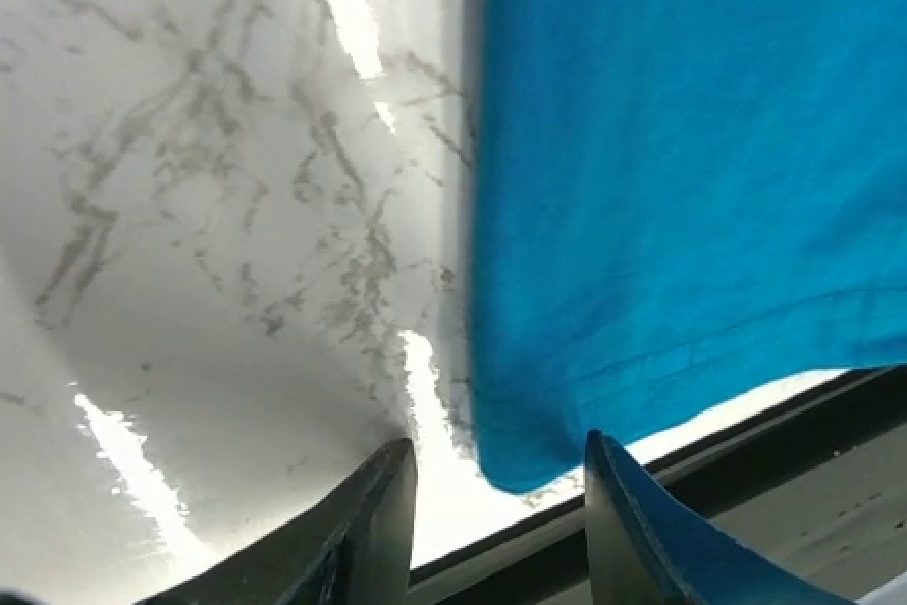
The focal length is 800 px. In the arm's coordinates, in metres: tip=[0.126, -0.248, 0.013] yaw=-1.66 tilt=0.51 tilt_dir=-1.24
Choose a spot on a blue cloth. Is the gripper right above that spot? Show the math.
Blue cloth: pixel (810, 111)
Where the gripper would land: (479, 437)
Offset right in the picture ≈ 0.064 m
Offset up in the picture ≈ 0.054 m
Picture right, in the arm's axes = (cos(yaw), sin(yaw)) = (cos(-1.66), sin(-1.66)) = (-0.089, -0.996)
Picture up, in the arm's axes = (-sin(yaw), cos(yaw)) = (0.996, -0.089)
Move = offset right × picture right + offset up × picture up = 0.064 × (-0.089, -0.996) + 0.054 × (0.996, -0.089) = (0.048, -0.069) m
Goal = tip + move = (0.126, -0.248) + (0.048, -0.069) = (0.174, -0.317) m
Length of the move = √(0.048² + (-0.069)²) = 0.084 m
Lined up (within 0.02 m)? 0.084 ≥ 0.02, so no
